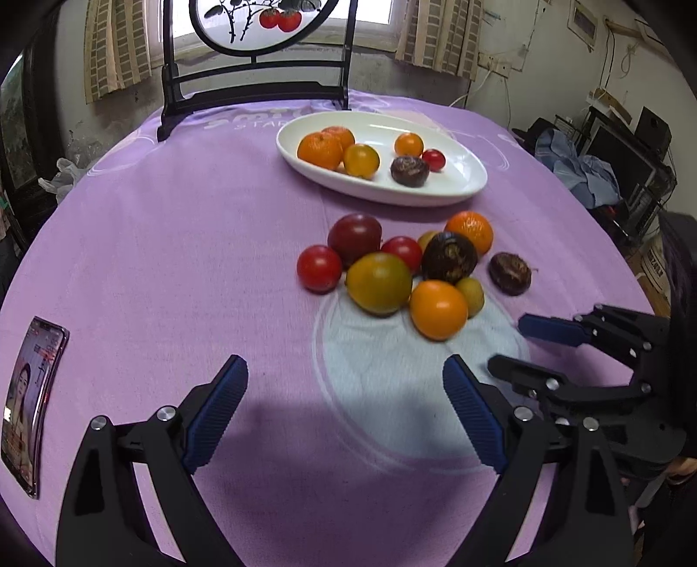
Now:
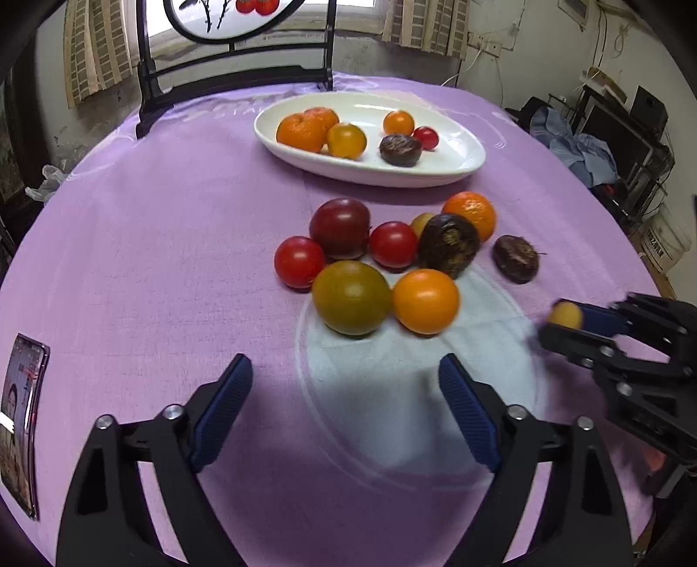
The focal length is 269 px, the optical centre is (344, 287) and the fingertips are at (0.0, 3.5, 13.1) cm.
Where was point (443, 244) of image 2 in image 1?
[444, 257]
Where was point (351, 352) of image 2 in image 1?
[362, 347]
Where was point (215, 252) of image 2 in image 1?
[241, 254]
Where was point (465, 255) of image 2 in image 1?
[462, 269]
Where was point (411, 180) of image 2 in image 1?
[419, 199]
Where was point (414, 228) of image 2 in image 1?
[420, 243]
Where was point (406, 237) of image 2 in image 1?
[413, 251]
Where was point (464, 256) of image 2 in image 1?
[461, 269]
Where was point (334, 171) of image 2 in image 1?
[349, 188]
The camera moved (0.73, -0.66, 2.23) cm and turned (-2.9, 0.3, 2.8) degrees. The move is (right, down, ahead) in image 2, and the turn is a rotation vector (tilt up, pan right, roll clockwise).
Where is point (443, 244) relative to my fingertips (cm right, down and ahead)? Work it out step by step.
Match in image 1: (444, 257)
Lens distortion: small
Corrected for the turn = (444, 257) rotated by (2.9, -0.3, -2.8) degrees = (441, 238)
Shift in y = 238 - 244 = -6 px, too small to triangulate
Estimated depth ~ 14.8 cm
Right of the camera ~ 5.8 cm
Down from the camera ~ -2.5 cm
Offset = (right, down, depth) - fingertips = (5.8, -2.5, 14.8) - (0.0, 3.5, 13.1) = (5.8, -6.0, 1.7) cm
Between the fingers? no
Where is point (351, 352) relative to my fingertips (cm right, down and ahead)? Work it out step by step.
Match in image 1: (362, 347)
Lens distortion: small
Corrected for the turn = (362, 347) rotated by (2.9, -0.3, -2.8) degrees = (363, 332)
Shift in y = 332 - 352 = -20 px
Pixels from centre = 332 - 287 = 45 px
Depth = (focal length * move down - pixels from centre * move ahead) / shift = (269 * (-0.66) - 45 * 2.23) / (-20) = (-177.54 - 100.35) / (-20) = -277.89 / (-20) = 13.9 cm
Right of the camera = (x - centre x) * depth / focal length = (351 - 344) * 13.9 / 269 = 0.4 cm
Down from the camera = (y - centre y) * depth / focal length = (352 - 287) * 13.9 / 269 = 3.4 cm
Offset = (right, down, depth) - fingertips = (0.4, 3.4, 13.9) - (0.0, 3.5, 13.1) = (0.4, -0.1, 0.8) cm
Between the fingers? maybe
